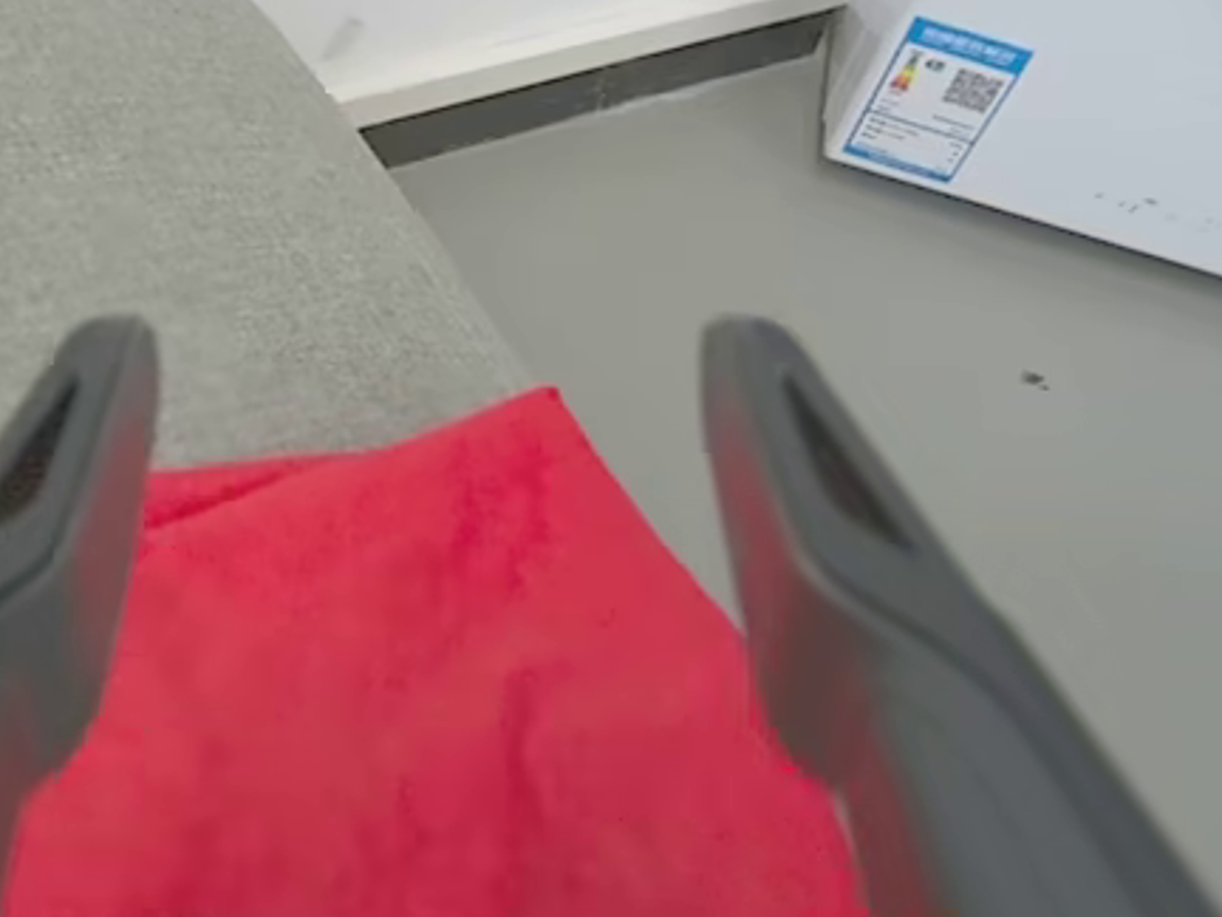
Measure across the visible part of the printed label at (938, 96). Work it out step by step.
Physical span ≈ 9.6 cm
Opposite edges: (896, 168), (975, 34)
Span in the image = √((975 - 896)² + (168 - 34)²) = 156 px
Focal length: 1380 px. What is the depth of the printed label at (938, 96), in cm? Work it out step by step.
Distance from the camera = focal length × physical span / span in the image = 1380 × 9.6 / 156 = 84.9 cm
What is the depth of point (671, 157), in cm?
89.2
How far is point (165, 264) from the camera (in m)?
0.30
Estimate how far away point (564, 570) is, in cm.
24.5
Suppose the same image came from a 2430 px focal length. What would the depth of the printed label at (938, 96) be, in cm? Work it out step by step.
Distance from the camera = focal length × physical span / span in the image = 2430 × 9.6 / 156 = 149.5 cm
